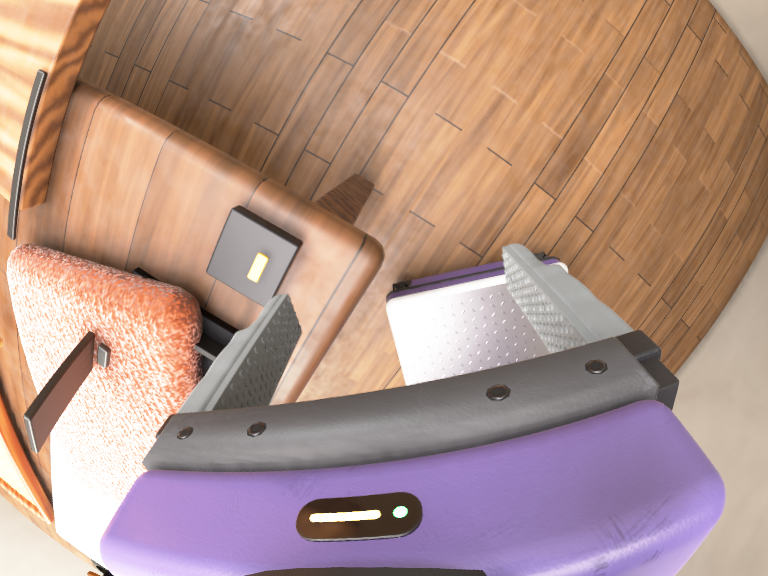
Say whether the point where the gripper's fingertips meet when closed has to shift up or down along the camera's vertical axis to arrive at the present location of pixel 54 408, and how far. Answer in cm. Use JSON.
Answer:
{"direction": "down", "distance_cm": 11.7}

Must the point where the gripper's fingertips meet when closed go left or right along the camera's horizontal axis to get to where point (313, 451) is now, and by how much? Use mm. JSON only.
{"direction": "left", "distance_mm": 20}

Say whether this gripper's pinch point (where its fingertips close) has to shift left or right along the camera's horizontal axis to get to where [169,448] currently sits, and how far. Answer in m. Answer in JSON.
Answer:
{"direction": "left", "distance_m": 0.056}

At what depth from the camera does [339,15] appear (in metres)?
0.845

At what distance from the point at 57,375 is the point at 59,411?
0.161 ft

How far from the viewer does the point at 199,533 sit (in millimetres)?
46

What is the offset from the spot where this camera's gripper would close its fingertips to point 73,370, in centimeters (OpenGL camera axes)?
(-32.7, -8.3, -9.2)

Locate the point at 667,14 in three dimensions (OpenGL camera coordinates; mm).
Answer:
(976, 941, -739)

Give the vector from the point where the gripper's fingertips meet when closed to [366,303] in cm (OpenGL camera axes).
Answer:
(-6.3, -4.8, -99.5)

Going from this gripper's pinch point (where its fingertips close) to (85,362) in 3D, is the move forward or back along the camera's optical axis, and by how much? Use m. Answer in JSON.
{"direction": "forward", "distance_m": 0.122}

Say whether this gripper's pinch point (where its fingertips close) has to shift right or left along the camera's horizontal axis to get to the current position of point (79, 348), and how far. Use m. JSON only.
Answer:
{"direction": "left", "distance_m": 0.325}

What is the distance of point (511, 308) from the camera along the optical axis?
0.963 m

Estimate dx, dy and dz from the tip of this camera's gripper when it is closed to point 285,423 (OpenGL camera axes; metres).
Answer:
(-0.028, -0.027, 0.114)

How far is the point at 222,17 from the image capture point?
838 millimetres

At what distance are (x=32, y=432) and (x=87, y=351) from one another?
120 mm

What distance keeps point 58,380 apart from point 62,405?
0.045 m

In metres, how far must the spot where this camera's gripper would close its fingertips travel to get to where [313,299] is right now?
0.208

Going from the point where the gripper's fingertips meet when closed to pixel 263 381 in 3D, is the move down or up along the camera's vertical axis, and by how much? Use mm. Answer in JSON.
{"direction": "down", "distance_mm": 36}

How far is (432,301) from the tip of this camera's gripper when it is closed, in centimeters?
78.7

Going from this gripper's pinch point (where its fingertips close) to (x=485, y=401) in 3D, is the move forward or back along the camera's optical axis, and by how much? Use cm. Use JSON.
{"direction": "back", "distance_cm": 12.1}
